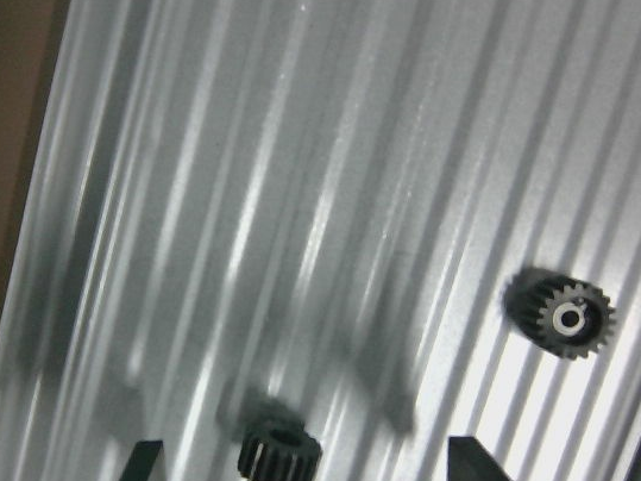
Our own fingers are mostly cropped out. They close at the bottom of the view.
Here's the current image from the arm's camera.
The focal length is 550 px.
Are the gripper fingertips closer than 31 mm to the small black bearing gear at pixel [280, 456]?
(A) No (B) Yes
(B) Yes
